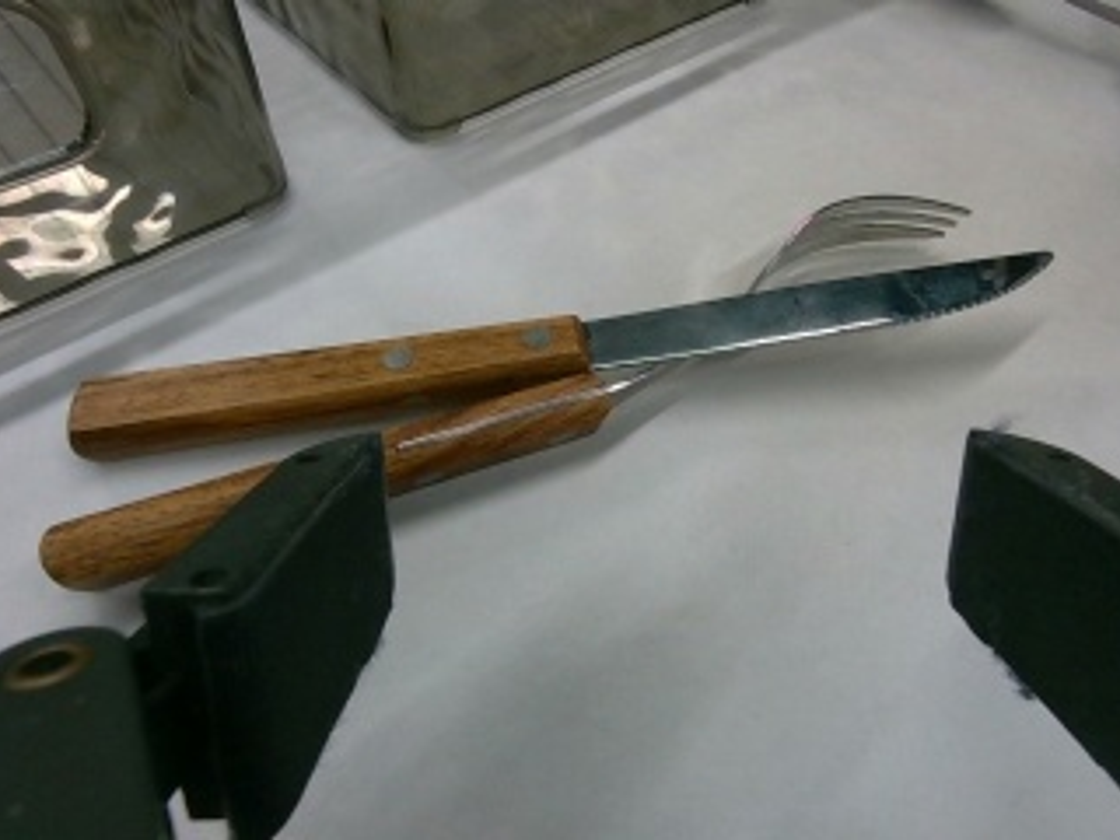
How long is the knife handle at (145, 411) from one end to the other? 9.8 cm.
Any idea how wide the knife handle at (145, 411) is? 1.5 cm.
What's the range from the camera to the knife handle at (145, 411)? 14.1 cm.
